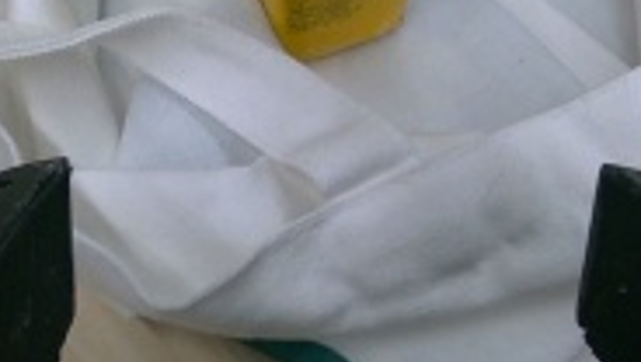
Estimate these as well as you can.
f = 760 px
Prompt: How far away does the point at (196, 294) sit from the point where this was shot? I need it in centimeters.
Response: 14.8 centimeters from the camera.

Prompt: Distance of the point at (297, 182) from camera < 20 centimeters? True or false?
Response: True

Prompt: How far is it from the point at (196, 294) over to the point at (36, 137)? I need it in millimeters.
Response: My estimate is 71 millimeters.

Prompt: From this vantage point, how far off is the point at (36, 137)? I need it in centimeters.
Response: The camera is 18.8 centimeters from the point at (36, 137).

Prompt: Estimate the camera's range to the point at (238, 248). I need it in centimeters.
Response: It's 17.0 centimeters away.

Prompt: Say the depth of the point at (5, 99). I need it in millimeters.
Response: Estimated at 181 millimeters.

